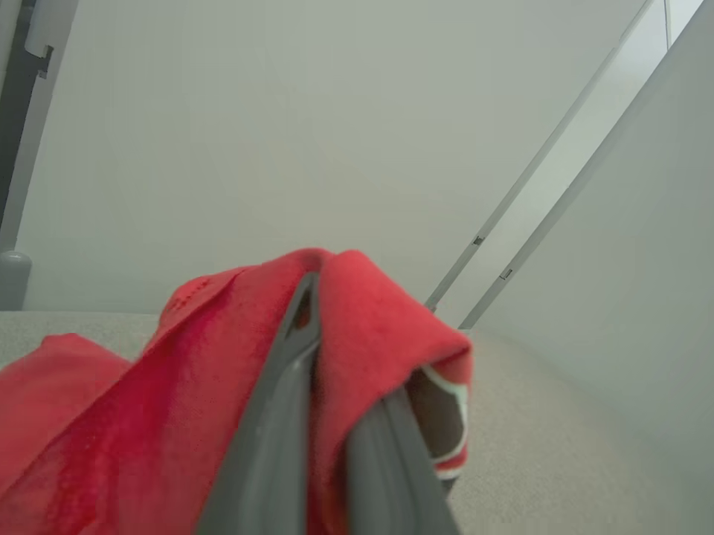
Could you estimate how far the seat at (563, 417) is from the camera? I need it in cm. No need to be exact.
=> 59 cm.
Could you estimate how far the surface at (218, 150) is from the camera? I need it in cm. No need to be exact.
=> 51 cm.
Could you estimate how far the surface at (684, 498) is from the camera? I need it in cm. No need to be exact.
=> 59 cm.
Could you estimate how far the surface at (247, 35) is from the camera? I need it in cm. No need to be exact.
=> 44 cm.
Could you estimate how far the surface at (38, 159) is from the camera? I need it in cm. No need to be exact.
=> 39 cm.
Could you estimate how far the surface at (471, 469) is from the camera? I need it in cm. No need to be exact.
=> 35 cm.
